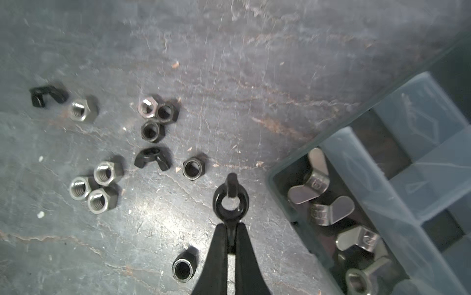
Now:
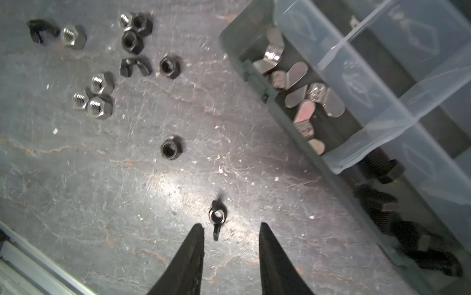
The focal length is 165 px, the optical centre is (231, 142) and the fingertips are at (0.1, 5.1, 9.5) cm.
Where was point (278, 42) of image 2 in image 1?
[322, 168]
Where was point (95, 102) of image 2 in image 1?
[98, 194]
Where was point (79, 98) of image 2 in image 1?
[80, 185]
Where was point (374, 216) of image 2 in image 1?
out of view
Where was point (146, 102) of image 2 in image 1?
[160, 200]
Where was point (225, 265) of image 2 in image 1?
out of view
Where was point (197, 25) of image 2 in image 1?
[229, 124]
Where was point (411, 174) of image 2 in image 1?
out of view
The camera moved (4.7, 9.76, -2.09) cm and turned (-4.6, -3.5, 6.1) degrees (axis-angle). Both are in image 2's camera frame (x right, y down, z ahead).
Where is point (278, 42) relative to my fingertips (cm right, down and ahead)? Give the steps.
Match in image 1: (322, 168)
Lens distortion: small, but non-square pixels can throw off triangulation
Estimated depth ≈ 17.5 cm
Right of the camera ≈ 4.9 cm
Down from the camera ≈ -9.9 cm
Offset = (right, down, depth) - fingertips = (4.9, -9.9, 17.5) - (0.1, 5.1, 9.5) = (4.8, -15.0, 8.0) cm
Is that point where the fingertips would close? no
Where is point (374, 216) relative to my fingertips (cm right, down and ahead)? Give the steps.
Match in image 1: out of view, so can't triangulate
Estimated depth ≈ 16.0 cm
Right of the camera ≈ 13.9 cm
Down from the camera ≈ 6.7 cm
Offset = (right, down, depth) - fingertips = (13.9, 6.7, 16.0) - (0.1, 5.1, 9.5) = (13.8, 1.6, 6.5) cm
Is that point where the fingertips would close? no
